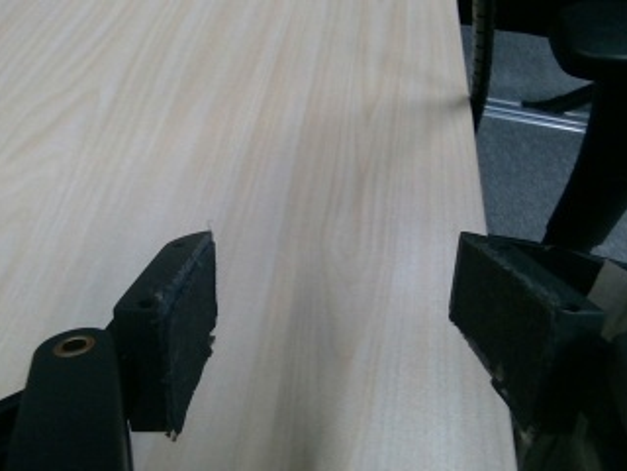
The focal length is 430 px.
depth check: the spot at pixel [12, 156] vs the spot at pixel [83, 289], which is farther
spot at pixel [12, 156]

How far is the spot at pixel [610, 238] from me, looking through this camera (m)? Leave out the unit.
1.163

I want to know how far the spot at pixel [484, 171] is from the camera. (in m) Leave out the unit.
1.235

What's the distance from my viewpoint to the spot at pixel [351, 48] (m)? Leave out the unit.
0.311

